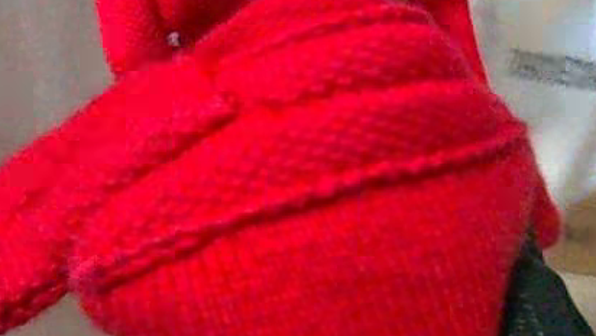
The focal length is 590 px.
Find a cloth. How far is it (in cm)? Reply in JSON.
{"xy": [291, 212], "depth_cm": 5.3}
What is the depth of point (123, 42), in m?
0.10
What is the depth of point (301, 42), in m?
0.06
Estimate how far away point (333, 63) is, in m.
0.06
